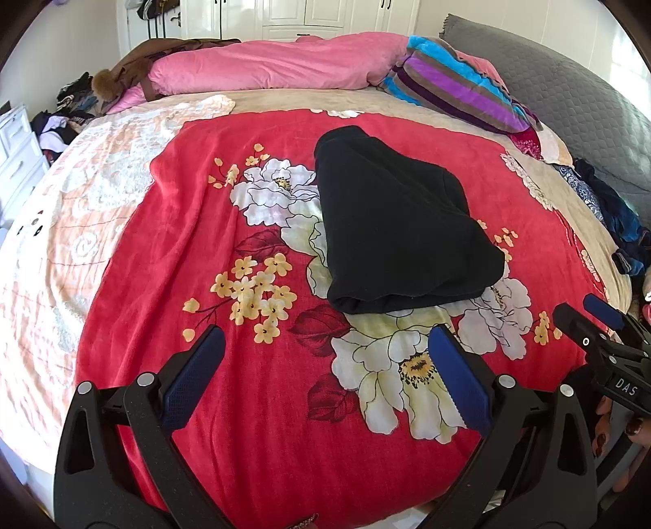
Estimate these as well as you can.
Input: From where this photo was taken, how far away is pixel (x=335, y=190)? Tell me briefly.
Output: Around 25.8 centimetres.
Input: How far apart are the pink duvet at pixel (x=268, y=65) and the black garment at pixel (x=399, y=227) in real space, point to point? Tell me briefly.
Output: I get 73.5 centimetres.
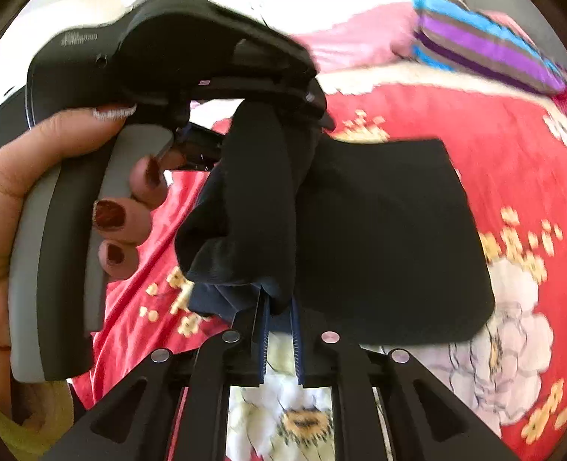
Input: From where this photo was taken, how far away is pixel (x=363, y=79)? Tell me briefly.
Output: Around 49.7 centimetres.
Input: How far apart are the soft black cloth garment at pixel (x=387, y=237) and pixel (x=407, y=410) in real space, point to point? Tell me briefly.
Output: I get 14.1 centimetres.
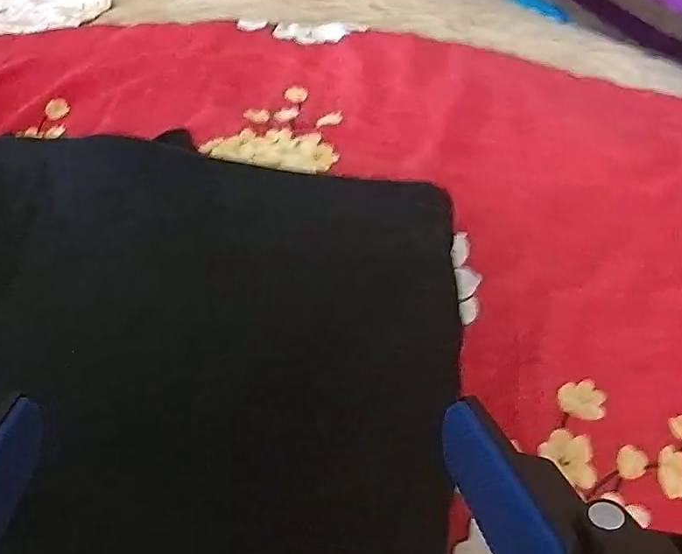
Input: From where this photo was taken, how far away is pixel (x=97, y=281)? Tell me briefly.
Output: Around 21.6 centimetres.
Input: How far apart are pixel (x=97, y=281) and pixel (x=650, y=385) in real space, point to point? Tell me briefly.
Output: I get 26.0 centimetres.
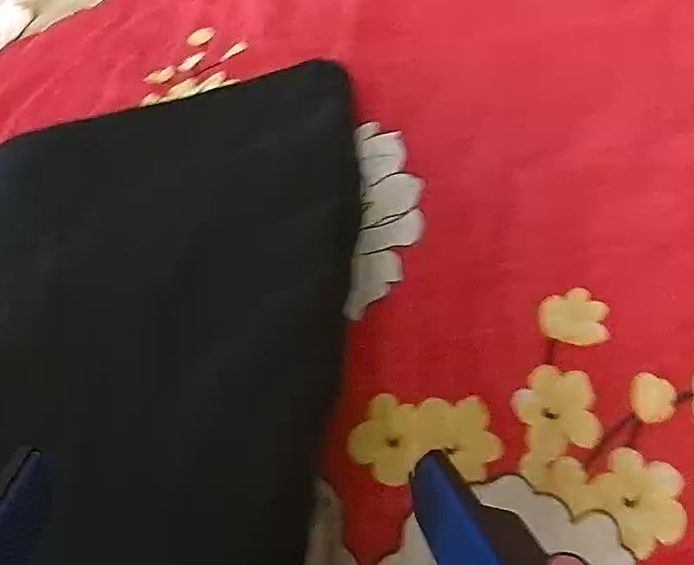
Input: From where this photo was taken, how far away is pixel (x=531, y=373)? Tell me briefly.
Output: Around 15.6 centimetres.
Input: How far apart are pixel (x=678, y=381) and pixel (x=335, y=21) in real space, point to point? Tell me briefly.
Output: I get 24.7 centimetres.
